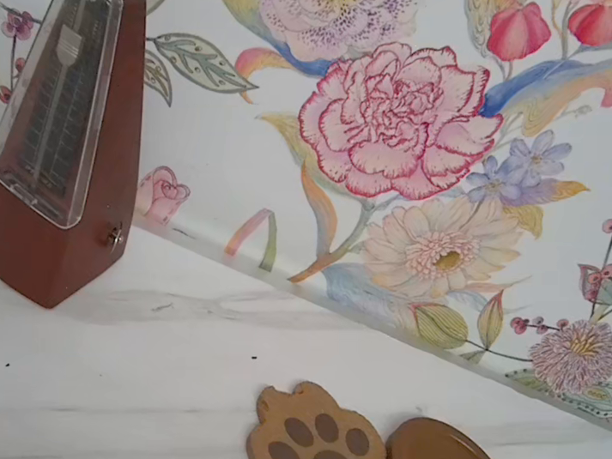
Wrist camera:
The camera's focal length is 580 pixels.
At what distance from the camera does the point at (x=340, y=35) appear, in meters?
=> 0.493 m
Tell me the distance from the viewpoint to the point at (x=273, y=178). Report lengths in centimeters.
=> 54.7 cm
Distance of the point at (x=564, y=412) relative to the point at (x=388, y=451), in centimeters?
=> 25.6 cm
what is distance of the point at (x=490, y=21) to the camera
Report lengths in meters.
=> 0.495 m
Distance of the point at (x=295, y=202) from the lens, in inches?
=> 22.0 in
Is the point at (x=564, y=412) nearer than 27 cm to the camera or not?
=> No
